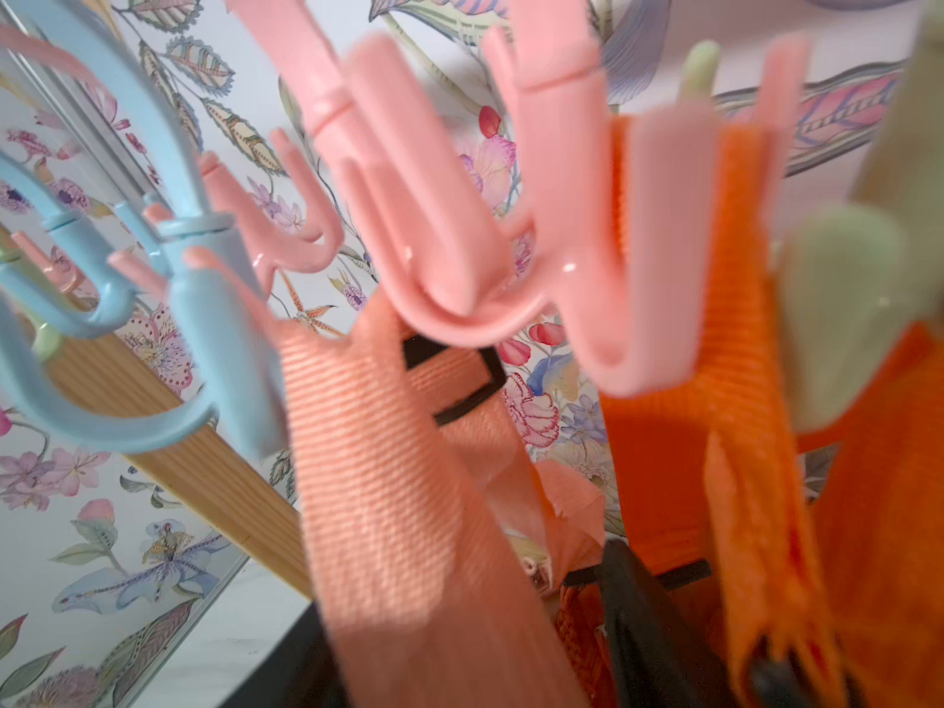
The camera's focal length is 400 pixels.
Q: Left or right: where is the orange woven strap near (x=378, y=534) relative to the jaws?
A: It's left for the orange woven strap near (x=378, y=534).
